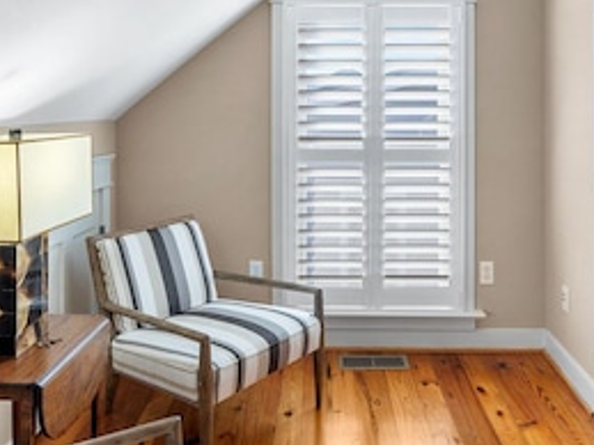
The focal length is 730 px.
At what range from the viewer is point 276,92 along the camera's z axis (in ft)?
12.6

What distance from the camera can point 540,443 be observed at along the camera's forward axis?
9.71 feet

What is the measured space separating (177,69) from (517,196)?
193 centimetres

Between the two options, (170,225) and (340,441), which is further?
(170,225)

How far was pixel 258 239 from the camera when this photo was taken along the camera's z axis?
13.0 ft

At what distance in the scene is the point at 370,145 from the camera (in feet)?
12.5

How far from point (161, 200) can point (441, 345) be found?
1.68 metres

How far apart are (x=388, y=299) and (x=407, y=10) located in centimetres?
153

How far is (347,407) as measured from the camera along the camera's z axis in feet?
10.9

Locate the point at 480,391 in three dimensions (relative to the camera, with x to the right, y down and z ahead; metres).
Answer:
(0.85, 0.76, 3.47)

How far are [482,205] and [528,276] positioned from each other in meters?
0.45

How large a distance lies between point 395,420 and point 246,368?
2.32 ft

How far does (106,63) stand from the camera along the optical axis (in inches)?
108

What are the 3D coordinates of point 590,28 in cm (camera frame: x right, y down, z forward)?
(127, -84, 302)

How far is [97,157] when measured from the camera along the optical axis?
11.7 ft

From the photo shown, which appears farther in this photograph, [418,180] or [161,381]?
[418,180]

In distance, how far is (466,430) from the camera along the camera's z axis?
10.1ft

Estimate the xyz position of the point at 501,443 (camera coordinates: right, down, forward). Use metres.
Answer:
(0.80, 0.85, 2.96)

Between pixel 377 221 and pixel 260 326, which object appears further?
pixel 377 221

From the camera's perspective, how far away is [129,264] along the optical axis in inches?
128

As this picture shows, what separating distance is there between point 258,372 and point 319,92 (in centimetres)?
152
